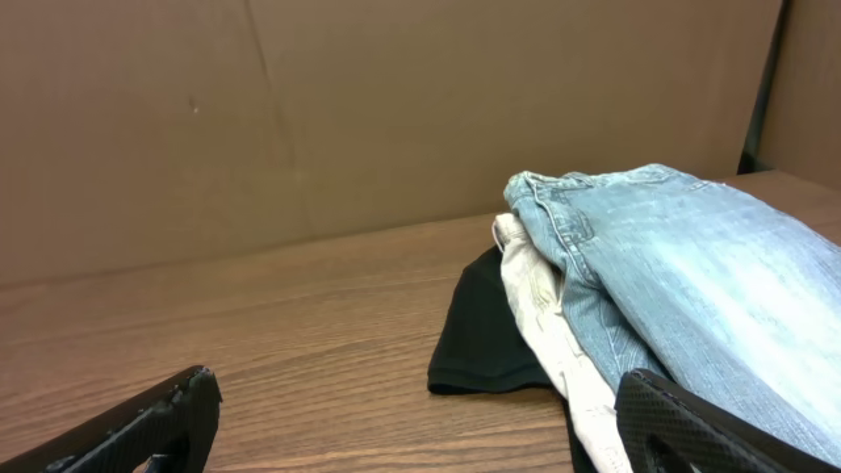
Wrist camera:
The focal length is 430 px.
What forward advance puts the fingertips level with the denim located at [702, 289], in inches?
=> About 8 inches.
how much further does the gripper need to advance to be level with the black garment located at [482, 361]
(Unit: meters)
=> Close to 0.20 meters.
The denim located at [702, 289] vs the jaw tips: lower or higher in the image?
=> The denim located at [702, 289] is higher in the image.
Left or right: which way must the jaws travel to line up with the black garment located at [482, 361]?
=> right
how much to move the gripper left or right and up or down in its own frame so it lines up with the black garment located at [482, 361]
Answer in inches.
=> Shift 2 inches right and 7 inches down.
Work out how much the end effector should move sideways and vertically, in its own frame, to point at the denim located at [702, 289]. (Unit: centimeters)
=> It's 21 centimeters right and 10 centimeters down in the gripper's frame.
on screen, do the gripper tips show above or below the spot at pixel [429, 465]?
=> The gripper tips appear above the spot at pixel [429, 465] in the picture.
